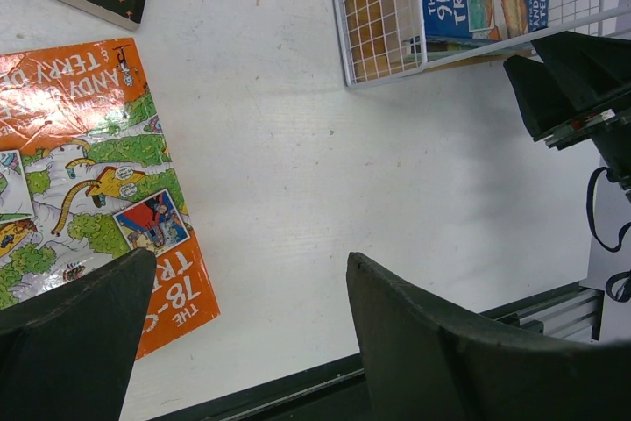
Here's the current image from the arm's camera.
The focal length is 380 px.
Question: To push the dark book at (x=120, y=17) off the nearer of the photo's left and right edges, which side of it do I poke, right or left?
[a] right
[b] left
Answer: [a] right

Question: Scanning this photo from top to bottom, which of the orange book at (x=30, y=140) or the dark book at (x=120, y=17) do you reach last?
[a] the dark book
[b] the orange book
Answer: [b] the orange book

